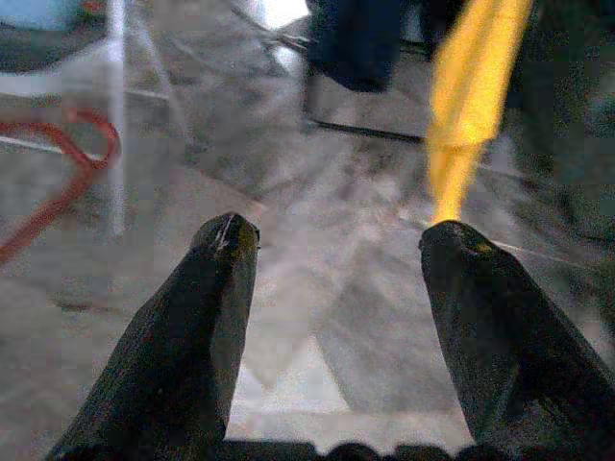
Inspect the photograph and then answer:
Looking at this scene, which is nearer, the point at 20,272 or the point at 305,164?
the point at 20,272

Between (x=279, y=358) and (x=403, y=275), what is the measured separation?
33.9 cm

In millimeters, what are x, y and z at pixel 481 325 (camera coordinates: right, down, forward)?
(31, 17, 69)

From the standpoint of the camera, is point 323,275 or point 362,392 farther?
point 323,275

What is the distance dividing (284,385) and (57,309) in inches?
20.42

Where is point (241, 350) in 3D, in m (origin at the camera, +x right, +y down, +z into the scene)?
(-0.014, 0.025, 0.080)

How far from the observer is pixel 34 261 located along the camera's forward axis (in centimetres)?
88.8

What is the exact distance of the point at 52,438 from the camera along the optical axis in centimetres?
69.6

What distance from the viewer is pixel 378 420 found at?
27.32 inches

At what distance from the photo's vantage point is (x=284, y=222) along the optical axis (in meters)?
0.991

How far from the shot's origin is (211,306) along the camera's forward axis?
0.206ft

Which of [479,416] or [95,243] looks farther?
[95,243]

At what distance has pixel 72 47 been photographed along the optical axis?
75.8 cm

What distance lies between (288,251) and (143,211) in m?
0.394

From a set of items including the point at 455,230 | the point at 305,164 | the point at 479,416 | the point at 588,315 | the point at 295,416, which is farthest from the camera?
the point at 305,164

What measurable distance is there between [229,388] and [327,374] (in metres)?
0.723

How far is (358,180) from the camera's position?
1.108 meters

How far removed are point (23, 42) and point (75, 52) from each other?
0.098 metres

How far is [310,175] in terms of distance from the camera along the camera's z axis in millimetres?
1116

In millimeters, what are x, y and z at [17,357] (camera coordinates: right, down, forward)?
(-588, 263, 787)

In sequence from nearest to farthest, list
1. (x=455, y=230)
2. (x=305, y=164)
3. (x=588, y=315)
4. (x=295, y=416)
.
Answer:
1. (x=455, y=230)
2. (x=295, y=416)
3. (x=588, y=315)
4. (x=305, y=164)

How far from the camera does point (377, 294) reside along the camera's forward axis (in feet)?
2.818

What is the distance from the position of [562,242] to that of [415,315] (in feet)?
1.475
